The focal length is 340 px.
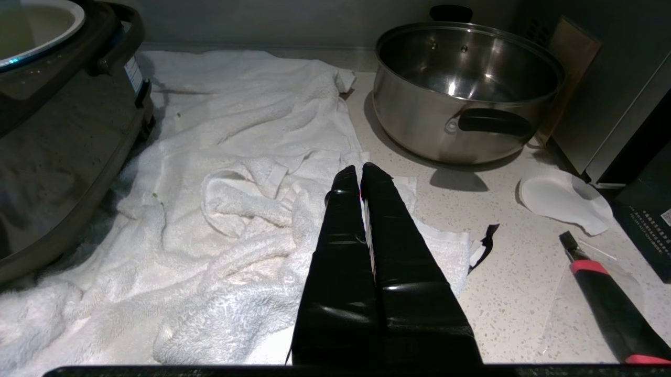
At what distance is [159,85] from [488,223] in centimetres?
52.8

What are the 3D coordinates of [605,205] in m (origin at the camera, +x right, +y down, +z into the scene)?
(0.322, 0.021, 0.400)

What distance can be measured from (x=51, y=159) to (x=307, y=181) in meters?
0.231

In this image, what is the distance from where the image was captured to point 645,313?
314 millimetres

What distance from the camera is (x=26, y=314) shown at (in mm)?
281

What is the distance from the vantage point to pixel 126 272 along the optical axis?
316 millimetres

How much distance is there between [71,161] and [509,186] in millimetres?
468

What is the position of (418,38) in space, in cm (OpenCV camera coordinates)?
(12.6, -22.8, 51.6)

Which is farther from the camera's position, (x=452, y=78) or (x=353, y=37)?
(x=353, y=37)

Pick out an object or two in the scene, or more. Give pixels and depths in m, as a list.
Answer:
- white towel (236, 184): 0.391 m
- white scrap (565, 201): 0.401 m

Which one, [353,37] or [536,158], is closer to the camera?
[536,158]

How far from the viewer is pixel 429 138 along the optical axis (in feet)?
1.370

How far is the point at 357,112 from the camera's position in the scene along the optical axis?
516 mm

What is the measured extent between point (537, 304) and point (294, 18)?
0.563 meters

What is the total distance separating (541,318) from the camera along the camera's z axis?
0.304 metres

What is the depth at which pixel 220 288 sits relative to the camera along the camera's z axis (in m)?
0.294

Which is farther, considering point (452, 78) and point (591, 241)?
point (452, 78)

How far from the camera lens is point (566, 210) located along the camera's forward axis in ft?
1.288
